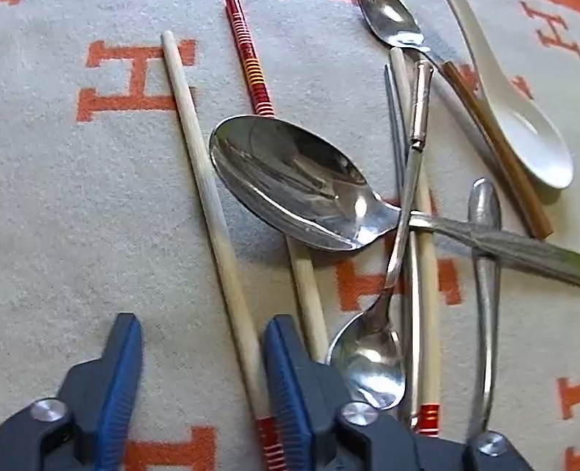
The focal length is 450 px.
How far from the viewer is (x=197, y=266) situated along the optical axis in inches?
5.31

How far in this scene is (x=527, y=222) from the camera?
17.0cm

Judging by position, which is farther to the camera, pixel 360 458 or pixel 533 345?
pixel 533 345

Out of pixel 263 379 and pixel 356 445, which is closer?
pixel 356 445

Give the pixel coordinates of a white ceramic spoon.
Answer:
[525,130]

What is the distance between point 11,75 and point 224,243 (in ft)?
0.379

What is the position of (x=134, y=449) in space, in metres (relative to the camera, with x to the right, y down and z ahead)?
(-0.041, 0.061, 0.109)

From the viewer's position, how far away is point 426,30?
0.682ft

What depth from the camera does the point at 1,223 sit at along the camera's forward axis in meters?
0.126

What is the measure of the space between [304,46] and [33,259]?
13.9 cm

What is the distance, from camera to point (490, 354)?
0.461ft

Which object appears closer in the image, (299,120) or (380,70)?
(299,120)

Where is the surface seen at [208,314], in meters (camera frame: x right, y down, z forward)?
(-0.024, 0.024, 0.130)

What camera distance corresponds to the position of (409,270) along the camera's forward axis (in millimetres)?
146

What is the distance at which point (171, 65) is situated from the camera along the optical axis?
0.535 ft

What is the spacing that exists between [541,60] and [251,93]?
18.7 cm

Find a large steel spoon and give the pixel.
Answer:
(289, 190)

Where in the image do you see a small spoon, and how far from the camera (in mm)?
[374, 356], 129 mm

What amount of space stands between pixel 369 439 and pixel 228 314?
65 mm

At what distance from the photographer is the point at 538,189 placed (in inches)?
7.05

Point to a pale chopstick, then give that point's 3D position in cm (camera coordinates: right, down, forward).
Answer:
(212,218), at (-2.5, -0.6, 14.2)
